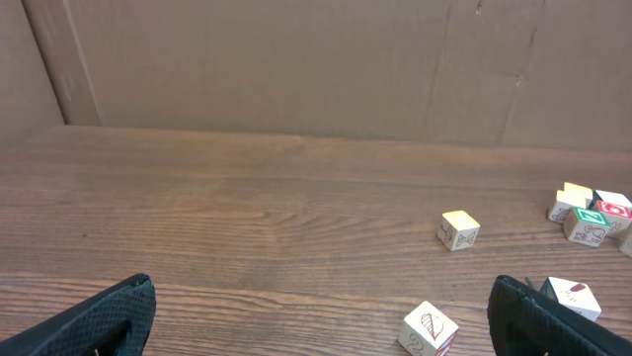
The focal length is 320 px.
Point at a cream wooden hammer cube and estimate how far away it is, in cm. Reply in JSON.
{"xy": [457, 231], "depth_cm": 33.9}
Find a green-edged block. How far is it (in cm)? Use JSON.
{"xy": [593, 217], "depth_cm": 36.1}
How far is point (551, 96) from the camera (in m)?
0.561
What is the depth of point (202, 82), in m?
0.593
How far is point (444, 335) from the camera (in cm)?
23.3
